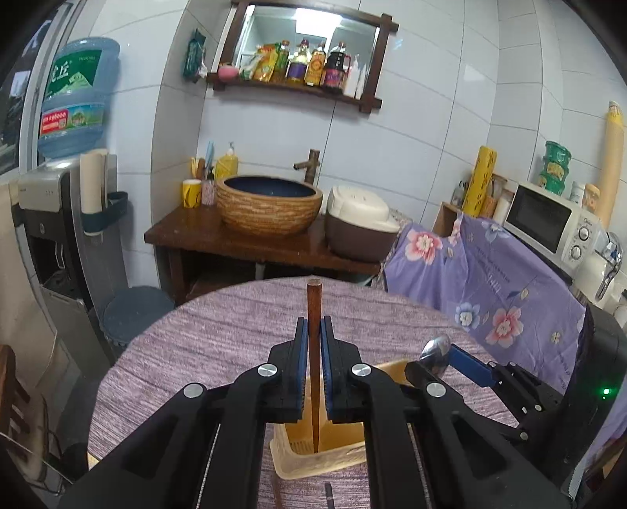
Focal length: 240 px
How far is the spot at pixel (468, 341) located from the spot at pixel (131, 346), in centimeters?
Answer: roughly 69.8 centimeters
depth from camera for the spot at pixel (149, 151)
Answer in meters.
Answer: roughly 0.583 meters
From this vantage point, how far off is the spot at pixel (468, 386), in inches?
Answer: roughly 13.7 inches
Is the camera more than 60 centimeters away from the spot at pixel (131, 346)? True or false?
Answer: false
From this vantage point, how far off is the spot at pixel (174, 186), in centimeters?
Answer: roughly 82.0 centimeters
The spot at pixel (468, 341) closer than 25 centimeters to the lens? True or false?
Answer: false
